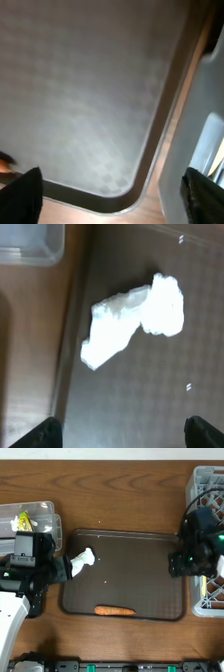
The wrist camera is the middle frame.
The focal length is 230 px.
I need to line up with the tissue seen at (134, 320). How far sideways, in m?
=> right by 0.012 m
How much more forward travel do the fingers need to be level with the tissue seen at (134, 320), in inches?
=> 5.0 in
